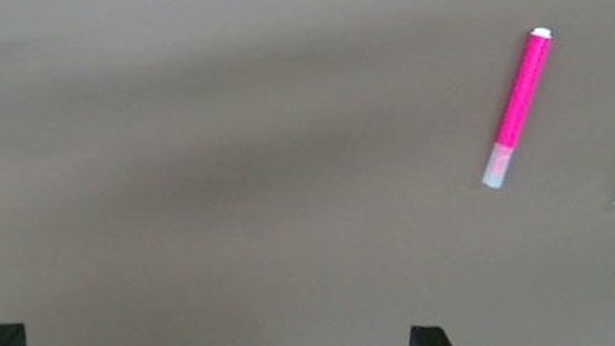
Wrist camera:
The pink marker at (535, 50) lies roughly 16.3 in from the fingertips.
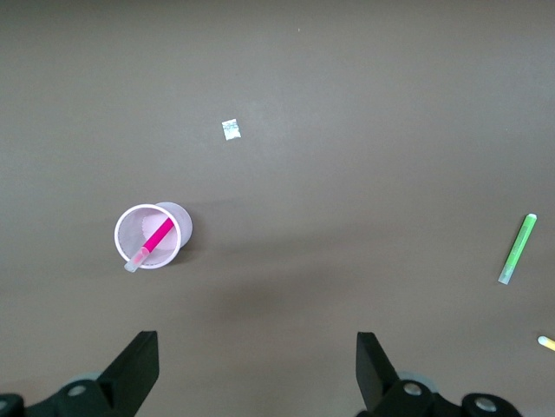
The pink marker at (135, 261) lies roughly 13.5 in from the fingertips.
